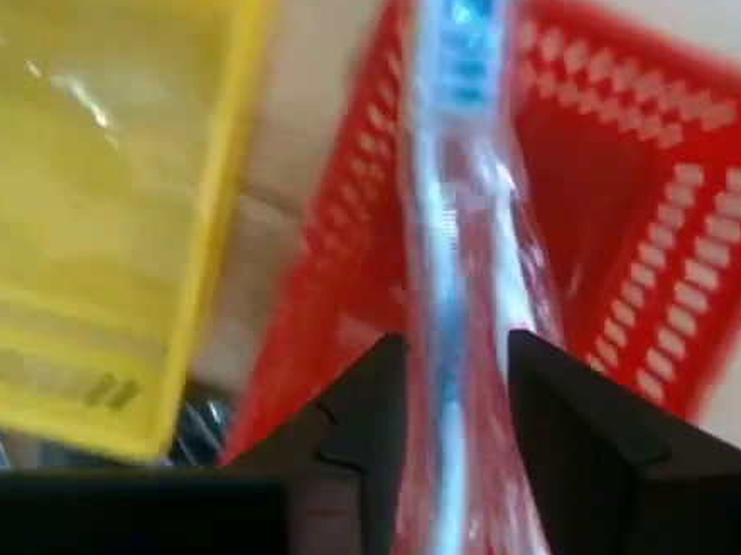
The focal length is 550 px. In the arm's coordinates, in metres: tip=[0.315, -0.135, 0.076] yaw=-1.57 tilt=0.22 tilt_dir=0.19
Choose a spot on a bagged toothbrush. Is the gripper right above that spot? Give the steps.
Bagged toothbrush: at (456, 206)
Where the gripper would land: (452, 275)
Error right in the picture ≈ -0.001 m
Error up in the picture ≈ 0.027 m
Picture right, in the arm's axes = (cos(yaw), sin(yaw)) = (cos(-1.57), sin(-1.57)) = (0.001, -1.000)
Picture up, in the arm's axes = (-sin(yaw), cos(yaw)) = (1.000, 0.001)
Move = error right · picture right + error up · picture up = -0.001 · (0.001, -1.000) + 0.027 · (1.000, 0.001) = (0.027, 0.001) m
Goal = tip + move = (0.315, -0.135) + (0.027, 0.001) = (0.342, -0.134) m
Length of the move = √(0.027² + 0.001²) = 0.027 m
Lined up (within 0.02 m)? 0.027 ≥ 0.02, so no
